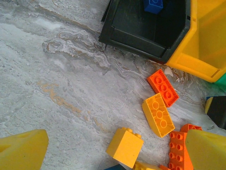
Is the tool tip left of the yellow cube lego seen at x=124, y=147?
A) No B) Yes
B) Yes
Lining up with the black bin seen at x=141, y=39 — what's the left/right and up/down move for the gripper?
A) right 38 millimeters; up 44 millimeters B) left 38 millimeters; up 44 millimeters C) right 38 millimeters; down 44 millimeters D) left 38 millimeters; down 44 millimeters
A) right 38 millimeters; up 44 millimeters
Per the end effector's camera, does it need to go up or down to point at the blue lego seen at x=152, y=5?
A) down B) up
B) up
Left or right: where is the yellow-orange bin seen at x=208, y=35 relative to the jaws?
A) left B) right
B) right
